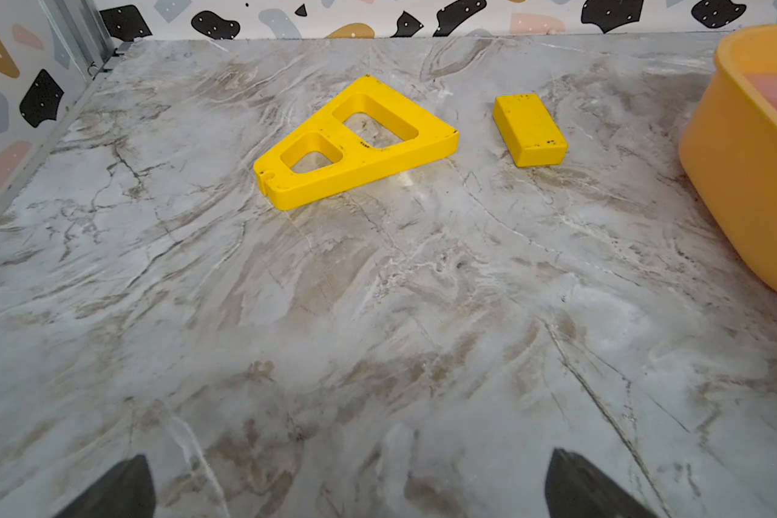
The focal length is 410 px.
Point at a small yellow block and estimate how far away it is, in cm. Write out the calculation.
Pixel: (530, 128)
Endpoints: (505, 142), (552, 119)
Size in pixels = sqrt((552 - 505)^2 + (142 - 119)^2) = 52 px
True size ≈ 3.5 cm
Depth = focal length * true size / size in pixels = 410 * 3.5 / 52 = 27.6 cm
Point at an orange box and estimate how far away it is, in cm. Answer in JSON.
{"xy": [757, 183], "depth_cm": 19.3}
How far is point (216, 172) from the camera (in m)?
0.28
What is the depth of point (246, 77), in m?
0.35
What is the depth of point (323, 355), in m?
0.20
